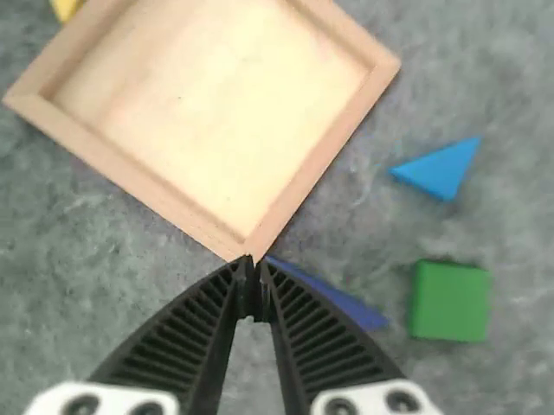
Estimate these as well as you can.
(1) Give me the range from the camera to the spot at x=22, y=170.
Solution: 0.163 meters.
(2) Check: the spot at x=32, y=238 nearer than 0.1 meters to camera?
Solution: No.
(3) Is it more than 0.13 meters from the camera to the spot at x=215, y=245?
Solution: Yes.
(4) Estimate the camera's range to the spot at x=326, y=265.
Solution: 0.184 meters.
